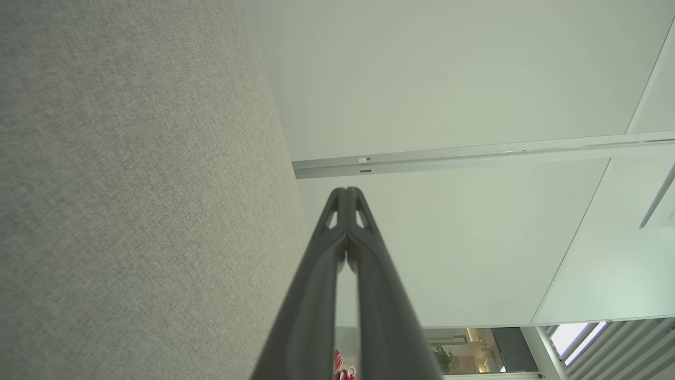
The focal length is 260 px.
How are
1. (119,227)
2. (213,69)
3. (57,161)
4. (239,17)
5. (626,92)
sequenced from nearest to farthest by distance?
(57,161), (119,227), (213,69), (239,17), (626,92)

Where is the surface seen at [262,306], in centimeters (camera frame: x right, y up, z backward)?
(-8.9, -14.6, -29.4)

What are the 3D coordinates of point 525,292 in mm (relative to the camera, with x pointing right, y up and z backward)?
(841, -504, -1135)

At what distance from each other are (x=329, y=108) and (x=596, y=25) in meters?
0.67

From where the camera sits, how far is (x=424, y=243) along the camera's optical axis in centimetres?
100.4

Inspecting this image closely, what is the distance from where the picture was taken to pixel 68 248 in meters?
0.12

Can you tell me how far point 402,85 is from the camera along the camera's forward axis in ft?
2.21

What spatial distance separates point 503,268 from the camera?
106.0 cm

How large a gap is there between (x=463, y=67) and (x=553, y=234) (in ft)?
2.49

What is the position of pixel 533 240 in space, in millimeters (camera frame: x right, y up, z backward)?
(742, -230, -965)

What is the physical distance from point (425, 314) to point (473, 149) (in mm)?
906

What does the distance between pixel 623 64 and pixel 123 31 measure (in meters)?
1.00

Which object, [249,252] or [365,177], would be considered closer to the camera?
[249,252]

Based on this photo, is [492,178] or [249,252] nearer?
[249,252]

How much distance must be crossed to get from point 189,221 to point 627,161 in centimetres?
116.2

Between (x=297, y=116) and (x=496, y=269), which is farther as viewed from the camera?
(x=496, y=269)

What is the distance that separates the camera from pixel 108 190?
0.456 feet

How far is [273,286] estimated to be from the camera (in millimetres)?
327

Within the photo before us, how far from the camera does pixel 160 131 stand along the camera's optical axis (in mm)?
175

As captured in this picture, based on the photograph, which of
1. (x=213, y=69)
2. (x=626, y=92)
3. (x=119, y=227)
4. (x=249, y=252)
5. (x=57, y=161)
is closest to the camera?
(x=57, y=161)

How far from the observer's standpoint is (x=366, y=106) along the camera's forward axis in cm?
71.0

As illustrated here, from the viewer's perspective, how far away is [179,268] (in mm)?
183

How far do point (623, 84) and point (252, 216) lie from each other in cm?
97.2
